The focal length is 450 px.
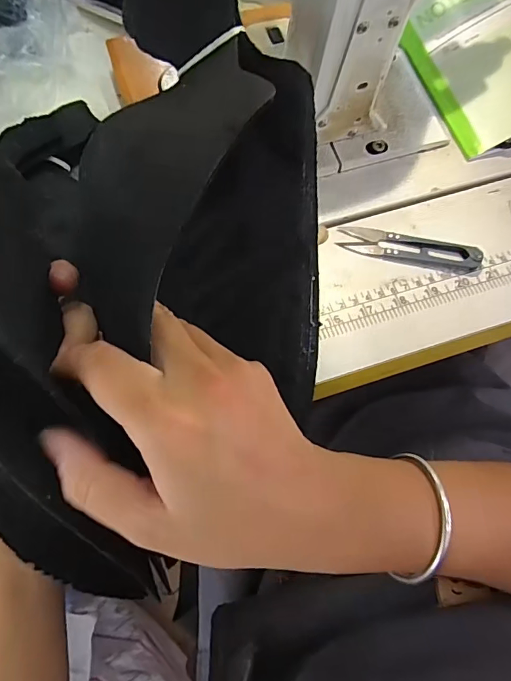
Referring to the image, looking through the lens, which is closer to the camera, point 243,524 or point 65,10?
point 243,524

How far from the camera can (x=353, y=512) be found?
18.8 cm

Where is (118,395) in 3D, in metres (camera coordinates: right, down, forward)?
(-0.049, 0.020, 0.162)

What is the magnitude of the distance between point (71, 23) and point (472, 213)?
0.389 metres

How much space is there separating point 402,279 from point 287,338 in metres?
0.110

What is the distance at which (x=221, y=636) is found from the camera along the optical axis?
299 millimetres

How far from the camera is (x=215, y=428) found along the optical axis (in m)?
0.163

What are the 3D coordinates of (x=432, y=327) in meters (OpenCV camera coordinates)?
(0.122, -0.009, 0.314)

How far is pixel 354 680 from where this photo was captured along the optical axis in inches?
8.65

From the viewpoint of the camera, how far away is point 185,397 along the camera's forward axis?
164 mm

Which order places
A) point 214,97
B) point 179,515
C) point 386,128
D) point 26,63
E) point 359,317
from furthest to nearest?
1. point 26,63
2. point 386,128
3. point 359,317
4. point 214,97
5. point 179,515

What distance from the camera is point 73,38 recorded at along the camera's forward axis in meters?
0.411

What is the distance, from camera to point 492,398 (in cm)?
46.4

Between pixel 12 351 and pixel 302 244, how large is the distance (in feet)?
0.596

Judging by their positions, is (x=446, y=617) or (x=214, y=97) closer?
(x=214, y=97)

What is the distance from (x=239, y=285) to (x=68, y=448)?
0.144 meters

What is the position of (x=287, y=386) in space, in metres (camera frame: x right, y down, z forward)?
(0.019, 0.027, 0.273)

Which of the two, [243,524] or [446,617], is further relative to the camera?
[446,617]

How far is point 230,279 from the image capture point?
278 millimetres

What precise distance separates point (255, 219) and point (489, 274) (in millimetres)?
183

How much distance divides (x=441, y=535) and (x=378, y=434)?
0.262 metres

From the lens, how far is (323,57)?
278mm

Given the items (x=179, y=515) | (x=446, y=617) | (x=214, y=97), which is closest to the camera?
(x=179, y=515)
